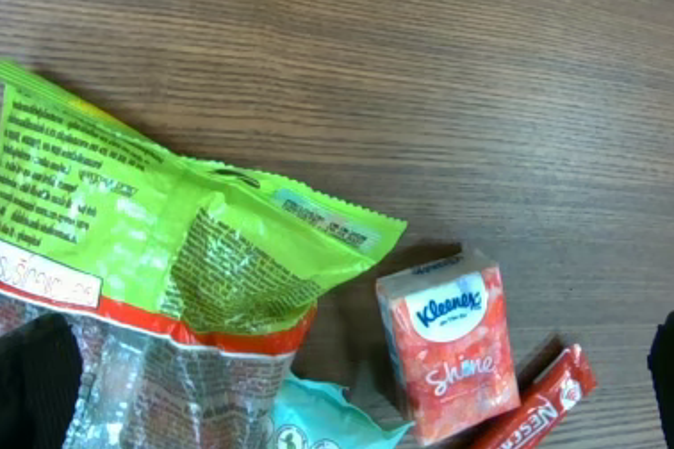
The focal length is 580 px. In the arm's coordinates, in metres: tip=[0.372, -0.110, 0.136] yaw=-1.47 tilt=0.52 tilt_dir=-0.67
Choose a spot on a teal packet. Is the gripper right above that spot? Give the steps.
Teal packet: pixel (321, 430)
Where the gripper would land: (247, 211)
Error right in the image ≈ 0.032 m
Error up in the image ≈ -0.095 m
Image right, in the arm's axes = (cos(yaw), sin(yaw)) = (cos(-1.47), sin(-1.47)) = (0.101, -0.995)
Image up, in the arm's axes = (-sin(yaw), cos(yaw)) = (0.995, 0.101)
Move = error right × image right + error up × image up = 0.032 × (0.101, -0.995) + (-0.095) × (0.995, 0.101) = (-0.091, -0.041) m
New position = tip + move = (0.372, -0.110) + (-0.091, -0.041) = (0.281, -0.151) m
Distance to move = √((-0.091)² + (-0.041)²) = 0.100 m
Lined up (within 0.02 m)? 0.100 ≥ 0.02, so no
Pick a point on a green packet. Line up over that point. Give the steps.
Green packet: pixel (182, 246)
Where the gripper would land: (247, 211)
Error right in the image ≈ -0.021 m
Error up in the image ≈ -0.009 m
Image right, in the arm's axes = (cos(yaw), sin(yaw)) = (cos(-1.47), sin(-1.47)) = (0.101, -0.995)
Image up, in the arm's axes = (-sin(yaw), cos(yaw)) = (0.995, 0.101)
Move = error right × image right + error up × image up = -0.021 × (0.101, -0.995) + (-0.009) × (0.995, 0.101) = (-0.011, 0.020) m
New position = tip + move = (0.372, -0.110) + (-0.011, 0.020) = (0.361, -0.090) m
Distance to move = √((-0.011)² + 0.020²) = 0.023 m
Lined up before the move (within 0.02 m)? 0.023 ≥ 0.02, so no
